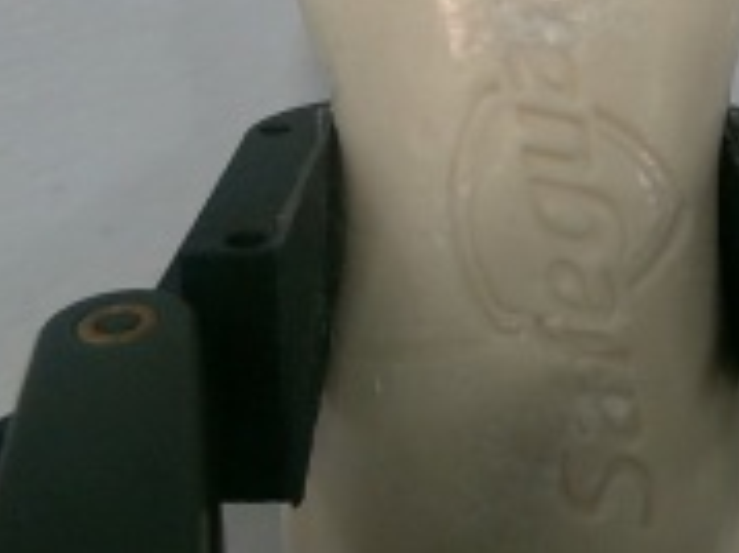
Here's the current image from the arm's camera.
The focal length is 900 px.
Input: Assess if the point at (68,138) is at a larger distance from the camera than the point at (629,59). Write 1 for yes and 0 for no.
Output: 1
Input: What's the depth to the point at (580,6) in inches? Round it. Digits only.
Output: 3
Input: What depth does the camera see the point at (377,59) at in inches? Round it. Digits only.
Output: 3
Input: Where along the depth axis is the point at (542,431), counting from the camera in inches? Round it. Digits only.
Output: 3
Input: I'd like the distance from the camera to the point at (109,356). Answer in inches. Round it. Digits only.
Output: 3
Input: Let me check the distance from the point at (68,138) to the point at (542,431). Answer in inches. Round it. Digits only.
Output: 3
